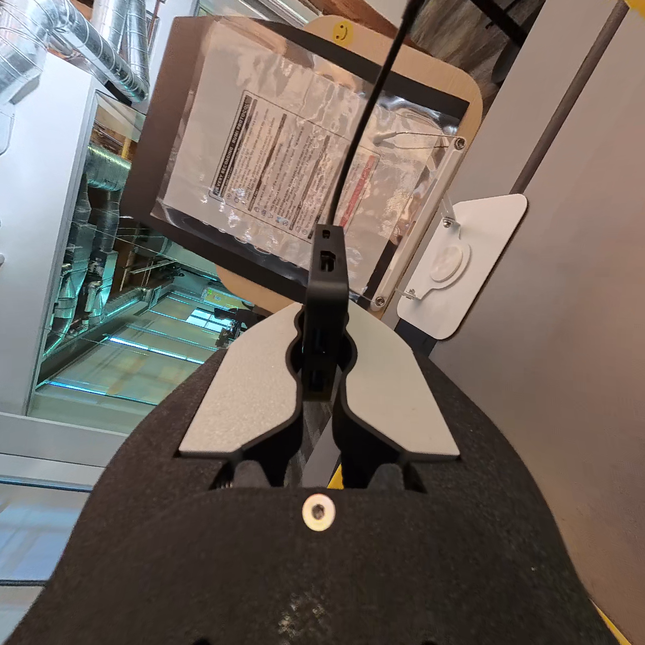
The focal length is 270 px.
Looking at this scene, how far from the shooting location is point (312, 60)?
0.308 meters

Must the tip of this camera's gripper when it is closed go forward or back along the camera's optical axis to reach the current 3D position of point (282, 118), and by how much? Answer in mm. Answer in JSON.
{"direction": "forward", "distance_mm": 178}

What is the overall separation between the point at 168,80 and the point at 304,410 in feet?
8.862

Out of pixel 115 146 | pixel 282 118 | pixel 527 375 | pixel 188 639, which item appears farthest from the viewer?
pixel 115 146

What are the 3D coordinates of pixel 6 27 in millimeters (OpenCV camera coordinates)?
(-1883, -1761, 1613)

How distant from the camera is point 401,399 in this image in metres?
0.077

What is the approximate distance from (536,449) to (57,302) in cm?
410.9

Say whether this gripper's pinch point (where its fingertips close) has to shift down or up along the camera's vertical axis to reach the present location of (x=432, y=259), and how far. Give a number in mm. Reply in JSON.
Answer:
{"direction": "up", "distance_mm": 105}

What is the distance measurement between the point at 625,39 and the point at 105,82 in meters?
3.634

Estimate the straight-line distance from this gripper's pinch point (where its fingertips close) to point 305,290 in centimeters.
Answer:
22.0

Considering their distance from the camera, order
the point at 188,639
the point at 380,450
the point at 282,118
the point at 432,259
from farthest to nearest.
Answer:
the point at 432,259, the point at 282,118, the point at 380,450, the point at 188,639

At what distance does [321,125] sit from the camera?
321 millimetres

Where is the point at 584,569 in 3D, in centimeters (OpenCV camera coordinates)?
(19.8, 18.7, 20.5)

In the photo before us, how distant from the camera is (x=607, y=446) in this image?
0.707ft

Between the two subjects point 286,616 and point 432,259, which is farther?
point 432,259

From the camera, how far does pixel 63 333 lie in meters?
3.169

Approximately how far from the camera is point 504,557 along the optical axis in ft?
0.146

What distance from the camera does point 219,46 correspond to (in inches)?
12.11

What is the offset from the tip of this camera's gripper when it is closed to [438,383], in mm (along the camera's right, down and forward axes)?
(36, 27, -62)

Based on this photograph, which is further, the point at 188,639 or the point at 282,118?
the point at 282,118

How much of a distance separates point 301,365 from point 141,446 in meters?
0.055

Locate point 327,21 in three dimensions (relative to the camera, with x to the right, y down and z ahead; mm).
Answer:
(5, -341, 306)

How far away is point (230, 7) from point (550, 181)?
4.368m

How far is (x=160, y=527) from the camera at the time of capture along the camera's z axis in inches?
1.85

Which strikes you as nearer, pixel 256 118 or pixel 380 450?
pixel 380 450

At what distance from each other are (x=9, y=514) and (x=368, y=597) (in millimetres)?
3610

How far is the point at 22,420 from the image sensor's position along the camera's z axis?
241.0cm
